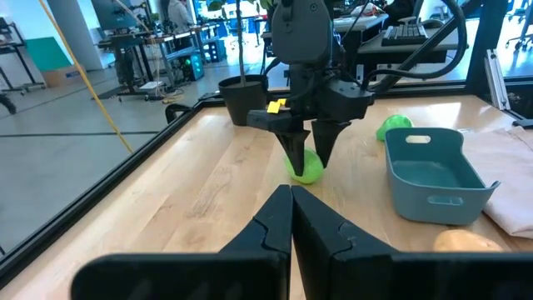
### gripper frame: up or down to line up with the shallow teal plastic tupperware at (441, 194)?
down

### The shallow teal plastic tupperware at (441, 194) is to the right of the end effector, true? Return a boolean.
true

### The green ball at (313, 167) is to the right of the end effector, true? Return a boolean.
true

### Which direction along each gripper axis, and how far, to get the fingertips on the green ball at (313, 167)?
right: 0.054 m, down: 0.100 m, forward: 0.267 m

